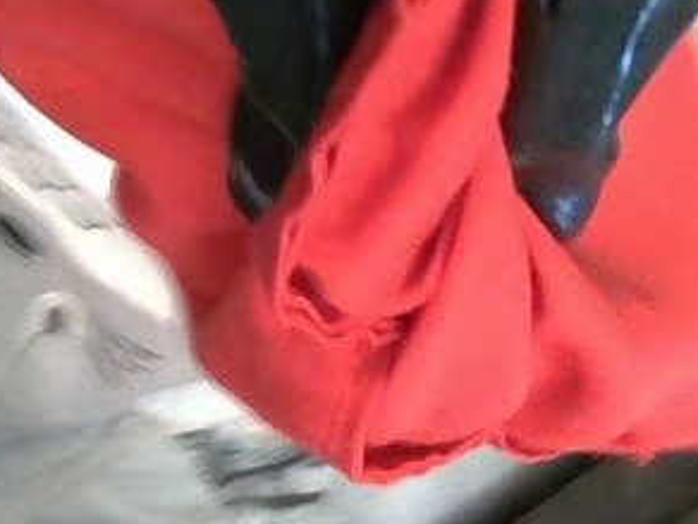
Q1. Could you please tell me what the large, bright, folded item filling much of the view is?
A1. It is a piece of red fabric, possibly a garment.

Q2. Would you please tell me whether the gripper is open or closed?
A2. It looks open.

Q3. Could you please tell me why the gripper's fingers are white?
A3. They are actually black.

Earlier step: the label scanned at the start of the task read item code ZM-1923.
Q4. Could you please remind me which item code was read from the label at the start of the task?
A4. The item code read from the label was ZM-1923.

Q5. Let me know the depth of the red fabric near (438, 278). Reply in plain English.
A5. 6.9 centimeters.

Q6. how far point (103, 384) from the red fabric near (438, 278)
Reply in plain English.
A6. My estimate is 64.7 centimeters.

